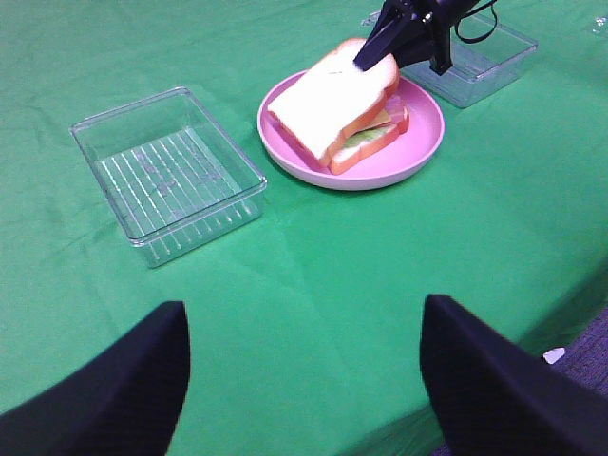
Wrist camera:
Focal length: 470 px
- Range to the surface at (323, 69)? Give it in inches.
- ~20.2 in.
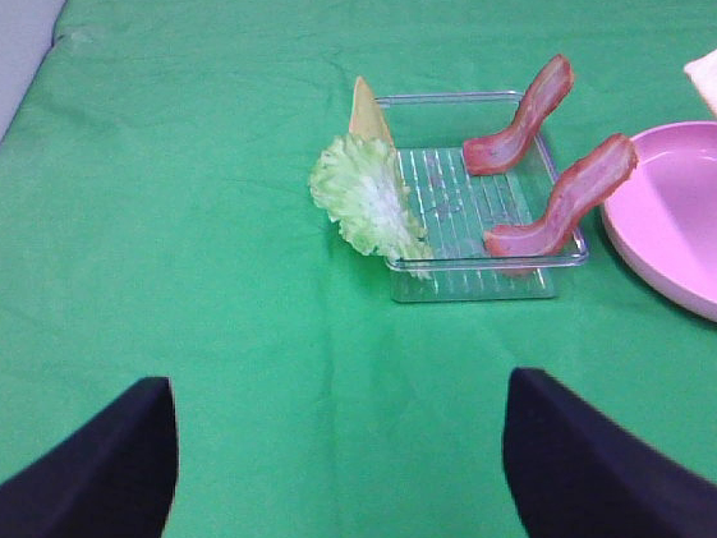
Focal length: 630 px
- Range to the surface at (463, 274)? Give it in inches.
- ~18.4 in.
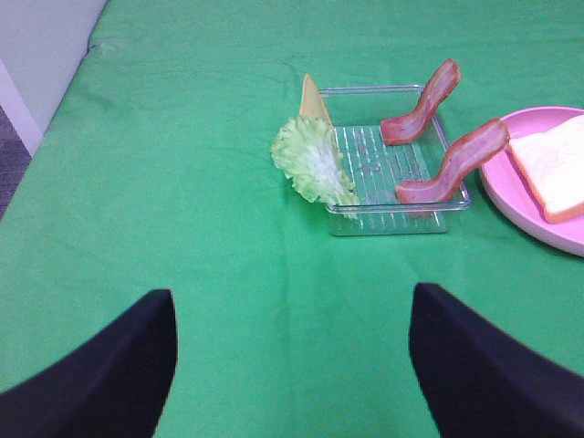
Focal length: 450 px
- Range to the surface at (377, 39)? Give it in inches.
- ~28.0 in.
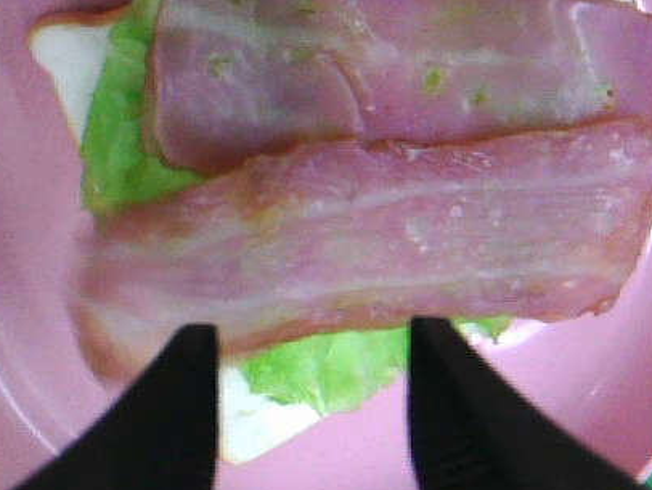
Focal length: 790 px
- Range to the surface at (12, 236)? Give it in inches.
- ~6.8 in.
